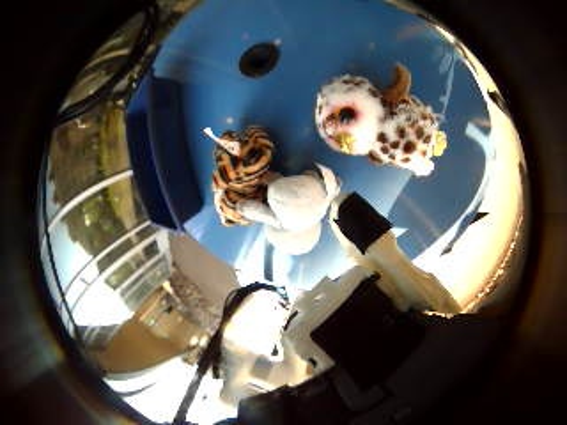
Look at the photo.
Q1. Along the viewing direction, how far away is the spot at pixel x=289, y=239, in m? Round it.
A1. 0.19 m

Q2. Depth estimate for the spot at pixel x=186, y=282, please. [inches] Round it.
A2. 129 in

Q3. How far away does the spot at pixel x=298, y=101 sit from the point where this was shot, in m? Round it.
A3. 0.16 m

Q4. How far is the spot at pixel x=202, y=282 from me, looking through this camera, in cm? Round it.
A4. 272 cm

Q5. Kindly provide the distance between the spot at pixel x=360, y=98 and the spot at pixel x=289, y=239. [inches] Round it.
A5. 7 in

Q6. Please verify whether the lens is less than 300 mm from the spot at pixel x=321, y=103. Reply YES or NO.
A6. YES

